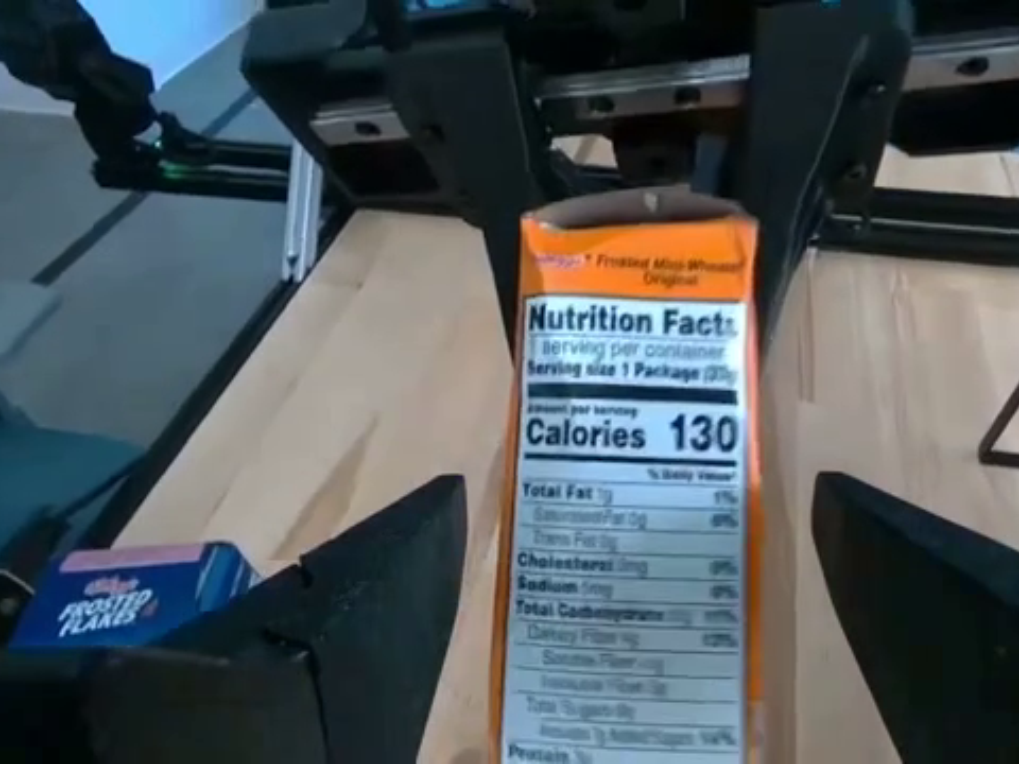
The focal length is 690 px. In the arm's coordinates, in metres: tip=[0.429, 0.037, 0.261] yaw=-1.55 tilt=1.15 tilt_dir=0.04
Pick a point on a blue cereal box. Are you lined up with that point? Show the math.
Blue cereal box: at (117, 595)
Going straight down, the gripper lands at: (648, 499)
Offset right in the picture ~ -0.190 m
Offset up in the picture ~ 0.060 m (as if seen from straight overhead; perspective puts the point's pixel below the landing spot)
Picture right, in the arm's axes = (cos(yaw), sin(yaw)) = (cos(-1.55), sin(-1.55)) = (0.021, -1.000)
Picture up, in the arm's axes = (-sin(yaw), cos(yaw)) = (1.000, 0.021)
Move = offset right * picture right + offset up * picture up = -0.190 * (0.021, -1.000) + 0.060 * (1.000, 0.021) = (0.056, 0.191) m
Goal = tip + move = (0.429, 0.037) + (0.056, 0.191) = (0.485, 0.228) m
Length of the move = sqrt(0.056**2 + 0.191**2) = 0.199 m
Lined up (within 0.02 m)? 0.199 >= 0.02, so no
